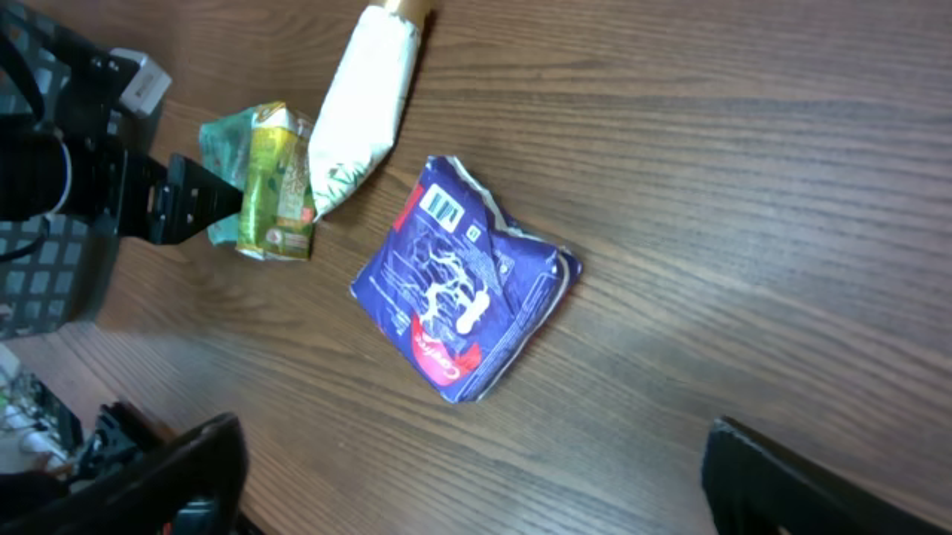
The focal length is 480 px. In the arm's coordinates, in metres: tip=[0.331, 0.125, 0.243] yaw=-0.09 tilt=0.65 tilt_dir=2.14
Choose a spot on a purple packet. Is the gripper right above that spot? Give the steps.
Purple packet: at (461, 287)
Going straight down, the gripper lands at: (632, 342)
Gap right in the image ≈ -0.099 m
Gap up in the image ≈ 0.035 m
Image right, in the arm's axes = (cos(yaw), sin(yaw)) = (cos(-0.09), sin(-0.09)) = (0.996, -0.090)
Image up, in the arm's axes = (-sin(yaw), cos(yaw)) = (0.090, 0.996)
Move = gap right × image right + gap up × image up = -0.099 × (0.996, -0.090) + 0.035 × (0.090, 0.996) = (-0.095, 0.044) m
New position = tip + move = (0.331, 0.125) + (-0.095, 0.044) = (0.236, 0.169) m
Distance to move = √((-0.095)² + 0.044²) = 0.105 m
Lined up (within 0.02 m)? 0.105 ≥ 0.02, so no
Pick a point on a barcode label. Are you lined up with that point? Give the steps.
Barcode label: at (438, 202)
Going straight down, the gripper lands at: (632, 342)
Gap right in the image ≈ -0.118 m
Gap up in the image ≈ 0.093 m
Image right, in the arm's axes = (cos(yaw), sin(yaw)) = (cos(-0.09), sin(-0.09)) = (0.996, -0.090)
Image up, in the arm's axes = (-sin(yaw), cos(yaw)) = (0.090, 0.996)
Move = gap right × image right + gap up × image up = -0.118 × (0.996, -0.090) + 0.093 × (0.090, 0.996) = (-0.109, 0.103) m
New position = tip + move = (0.331, 0.125) + (-0.109, 0.103) = (0.222, 0.228) m
Distance to move = √((-0.109)² + 0.103²) = 0.150 m
Lined up (within 0.02 m)? 0.150 ≥ 0.02, so no
